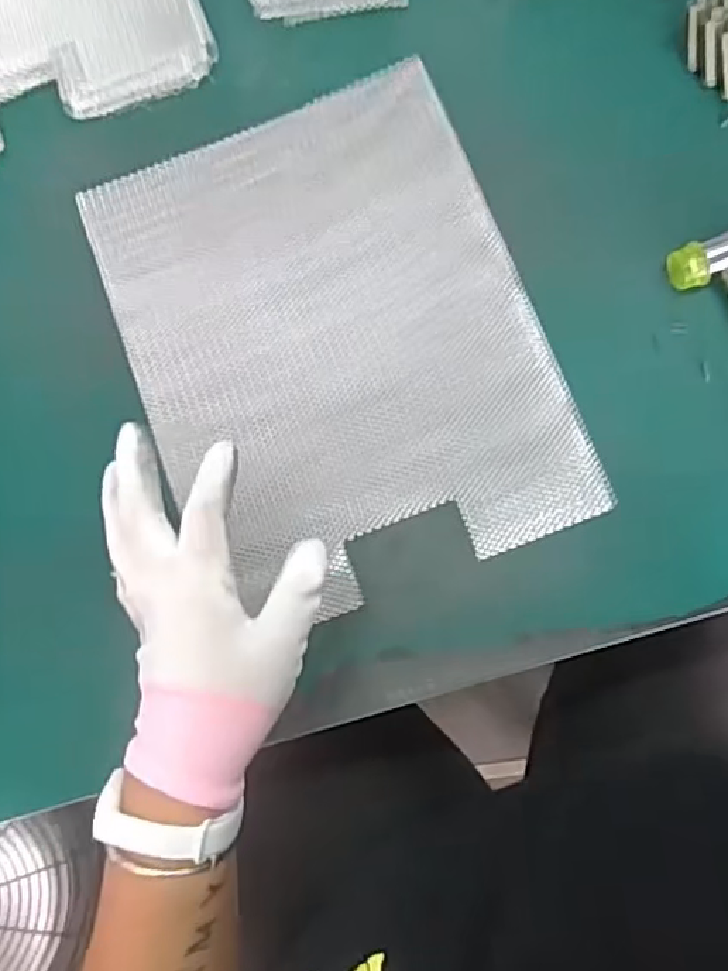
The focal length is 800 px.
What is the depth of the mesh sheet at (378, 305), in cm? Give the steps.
Edges: (307, 104), (490, 558)
Actual span ≈ 30.7 cm
Span in the image = √((490 − 307)² + (558 − 104)²) = 489 px
Distance = focal length × actual span / span in the image = 800 × 30.7 / 489 = 50.2 cm
